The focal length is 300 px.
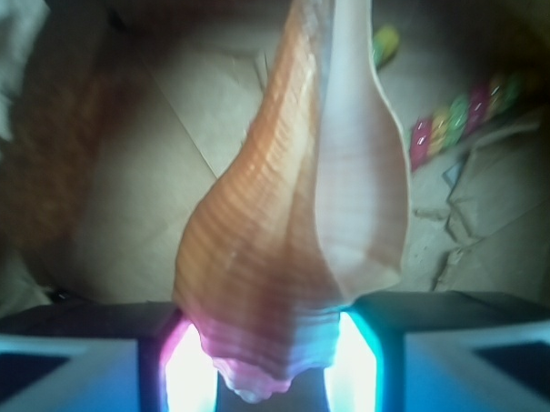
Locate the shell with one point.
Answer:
[289, 218]

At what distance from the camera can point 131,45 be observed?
15.9 centimetres

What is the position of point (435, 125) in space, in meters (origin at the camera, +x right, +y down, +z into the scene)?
(0.077, -0.039, 0.145)

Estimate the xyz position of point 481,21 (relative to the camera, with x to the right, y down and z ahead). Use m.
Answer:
(0.104, -0.093, 0.144)

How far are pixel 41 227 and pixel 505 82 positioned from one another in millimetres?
257

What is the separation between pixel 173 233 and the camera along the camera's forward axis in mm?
152

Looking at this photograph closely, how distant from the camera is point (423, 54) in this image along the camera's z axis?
147 mm

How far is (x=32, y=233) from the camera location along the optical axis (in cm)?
15.8

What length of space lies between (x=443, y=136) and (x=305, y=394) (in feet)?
0.464

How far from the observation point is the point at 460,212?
141 millimetres

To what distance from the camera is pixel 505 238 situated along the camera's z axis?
0.139 metres

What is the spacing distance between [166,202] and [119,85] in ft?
0.233

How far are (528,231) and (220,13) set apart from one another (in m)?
0.190

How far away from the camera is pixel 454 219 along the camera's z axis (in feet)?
0.464

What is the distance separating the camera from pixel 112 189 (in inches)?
6.15
